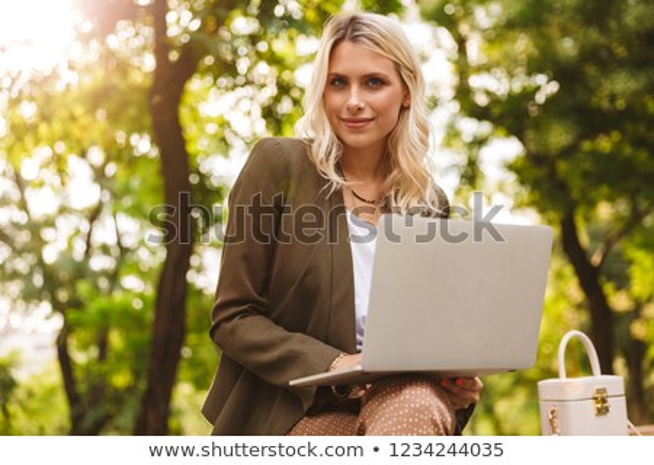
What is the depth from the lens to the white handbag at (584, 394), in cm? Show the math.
Edges: (580, 331), (580, 435)
Real size parallel to the image plane ≈ 28.2 cm
Apparent size = 435 - 331 = 104 px
Focal length ≈ 960 px
Distance = focal length * real size / apparent size = 960 * 28.2 / 104 = 260.3 cm
